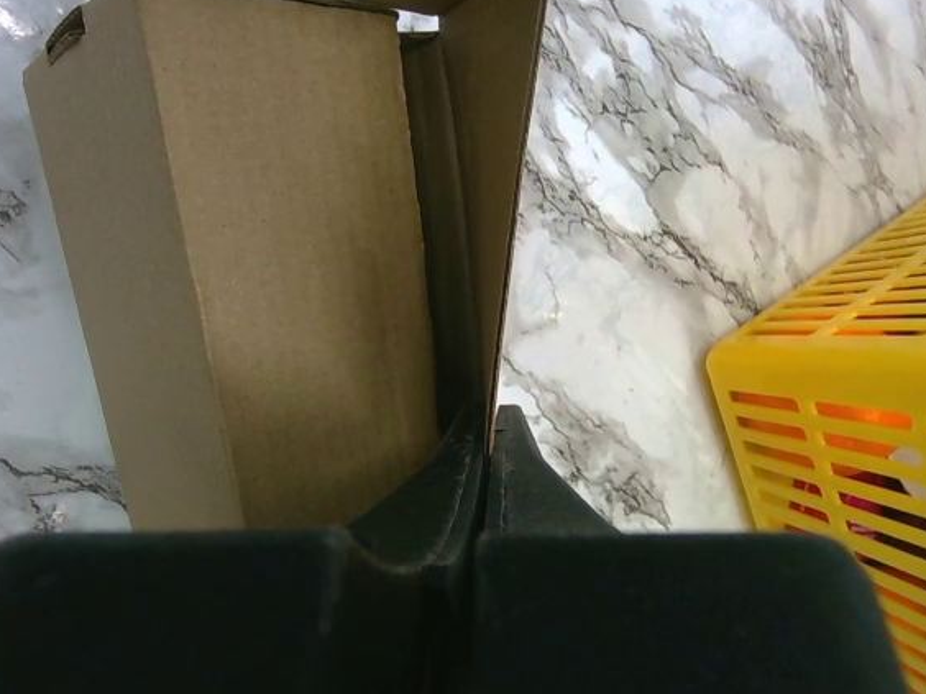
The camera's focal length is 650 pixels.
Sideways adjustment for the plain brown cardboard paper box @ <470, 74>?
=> It comes to 3 millimetres to the left.
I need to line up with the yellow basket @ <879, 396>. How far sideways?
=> Best guess: 135 millimetres to the right.
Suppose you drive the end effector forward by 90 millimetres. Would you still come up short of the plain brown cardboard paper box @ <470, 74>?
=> no
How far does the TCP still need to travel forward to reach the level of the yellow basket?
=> Looks like 49 millimetres.
